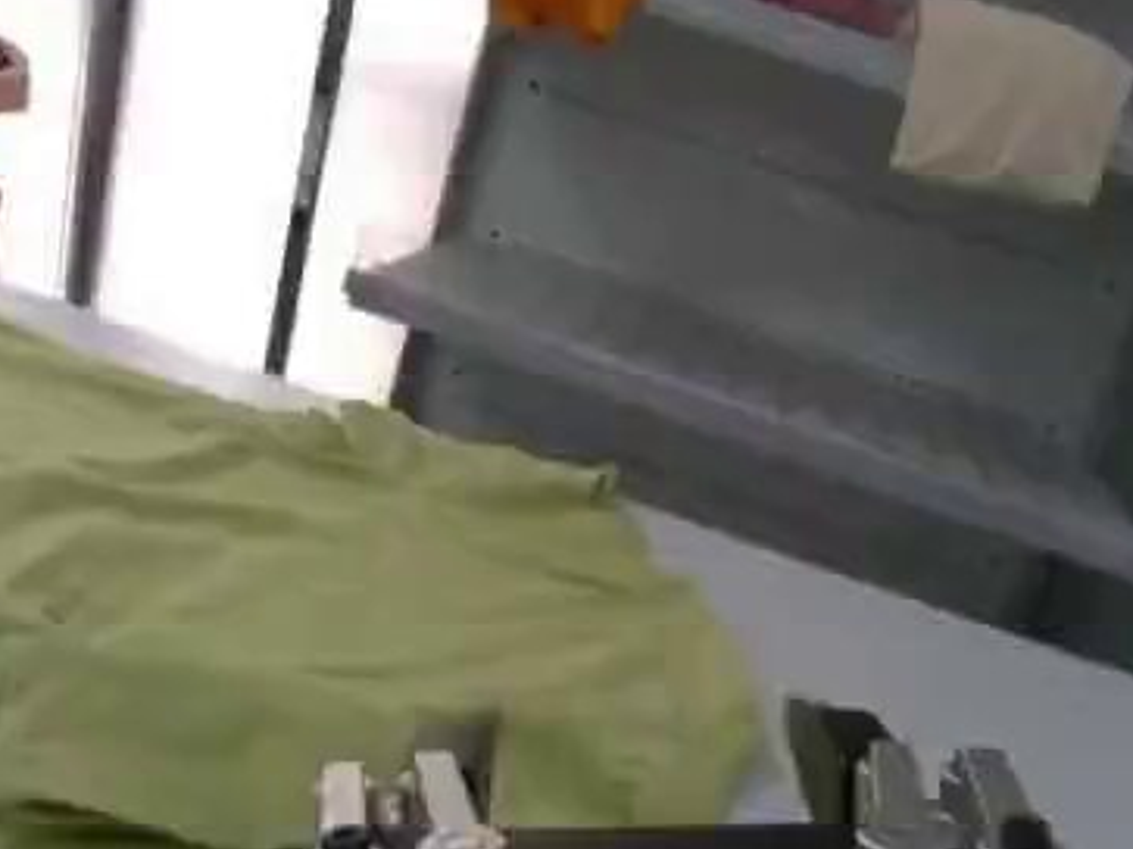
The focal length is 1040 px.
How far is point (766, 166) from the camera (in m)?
1.323
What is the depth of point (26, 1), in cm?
166.7
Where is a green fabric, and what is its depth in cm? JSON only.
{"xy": [29, 594], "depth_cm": 31.9}
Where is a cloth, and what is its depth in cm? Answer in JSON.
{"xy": [1022, 85], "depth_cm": 92.5}
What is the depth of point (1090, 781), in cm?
42.0
